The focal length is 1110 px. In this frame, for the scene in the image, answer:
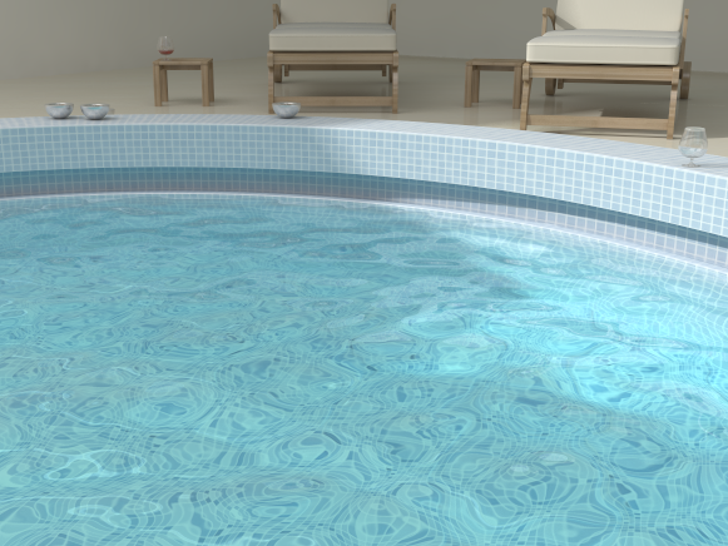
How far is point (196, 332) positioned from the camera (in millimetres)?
3282

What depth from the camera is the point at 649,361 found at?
10.1 feet

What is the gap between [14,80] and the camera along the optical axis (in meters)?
8.10

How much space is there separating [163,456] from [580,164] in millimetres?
2547

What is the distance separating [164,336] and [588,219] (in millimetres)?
2055

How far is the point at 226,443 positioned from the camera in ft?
8.19

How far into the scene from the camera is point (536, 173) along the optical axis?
4620 millimetres

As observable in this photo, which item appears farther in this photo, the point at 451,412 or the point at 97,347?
the point at 97,347

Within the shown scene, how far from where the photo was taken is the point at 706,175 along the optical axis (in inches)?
157

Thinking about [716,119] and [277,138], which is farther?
[716,119]

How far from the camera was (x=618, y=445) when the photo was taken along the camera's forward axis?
2511 mm

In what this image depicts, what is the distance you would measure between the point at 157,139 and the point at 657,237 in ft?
7.71

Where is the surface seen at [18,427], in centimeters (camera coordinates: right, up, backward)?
(-81, -36, -258)

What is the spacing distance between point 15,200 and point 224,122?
1.04m

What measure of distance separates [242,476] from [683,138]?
95.4 inches

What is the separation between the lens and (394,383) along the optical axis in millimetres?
2880

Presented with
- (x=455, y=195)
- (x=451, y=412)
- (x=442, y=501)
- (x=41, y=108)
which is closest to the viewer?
(x=442, y=501)

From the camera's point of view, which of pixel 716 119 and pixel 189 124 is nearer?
pixel 189 124

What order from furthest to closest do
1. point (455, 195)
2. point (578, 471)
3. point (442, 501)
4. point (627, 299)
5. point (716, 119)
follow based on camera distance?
1. point (716, 119)
2. point (455, 195)
3. point (627, 299)
4. point (578, 471)
5. point (442, 501)

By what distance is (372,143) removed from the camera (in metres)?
5.05

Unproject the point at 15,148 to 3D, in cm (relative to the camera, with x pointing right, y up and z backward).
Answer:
(-161, 57, -513)

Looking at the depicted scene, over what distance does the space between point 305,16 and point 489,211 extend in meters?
2.97

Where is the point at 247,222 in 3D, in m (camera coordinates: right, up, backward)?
(-0.50, 0.21, -4.75)
